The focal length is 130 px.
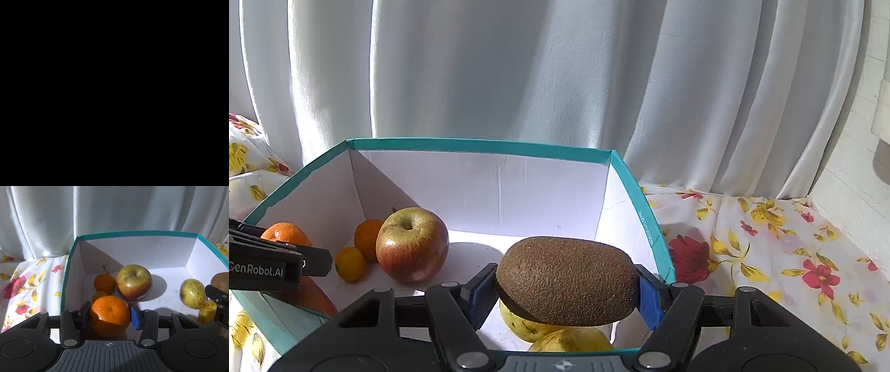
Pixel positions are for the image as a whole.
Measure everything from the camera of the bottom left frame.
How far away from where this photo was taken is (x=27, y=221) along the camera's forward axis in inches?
9.76

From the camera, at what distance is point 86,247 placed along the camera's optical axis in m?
0.25

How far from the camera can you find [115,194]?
0.26m

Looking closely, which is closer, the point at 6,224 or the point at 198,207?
the point at 6,224

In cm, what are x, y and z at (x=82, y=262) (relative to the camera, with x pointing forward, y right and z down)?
(27.8, -6.9, -3.6)

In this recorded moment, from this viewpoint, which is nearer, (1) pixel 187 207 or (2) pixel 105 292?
(2) pixel 105 292

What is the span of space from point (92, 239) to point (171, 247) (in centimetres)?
18.0

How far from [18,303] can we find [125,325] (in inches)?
10.42

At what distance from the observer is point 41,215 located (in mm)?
252

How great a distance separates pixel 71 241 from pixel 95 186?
0.17 m

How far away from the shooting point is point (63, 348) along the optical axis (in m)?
0.06

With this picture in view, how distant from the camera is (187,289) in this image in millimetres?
219

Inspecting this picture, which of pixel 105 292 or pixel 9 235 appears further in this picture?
pixel 9 235

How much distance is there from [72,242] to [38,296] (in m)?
0.17

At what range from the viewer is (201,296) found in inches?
8.00

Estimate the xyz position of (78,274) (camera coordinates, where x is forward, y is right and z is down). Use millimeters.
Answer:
(232, -66, -7)

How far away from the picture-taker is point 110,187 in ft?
0.81

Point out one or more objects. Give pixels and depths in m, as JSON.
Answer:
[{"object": "red-green apple", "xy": [134, 281], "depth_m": 0.223}, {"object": "larger orange", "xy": [110, 317], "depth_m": 0.116}, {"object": "teal box", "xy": [136, 234], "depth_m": 0.246}]
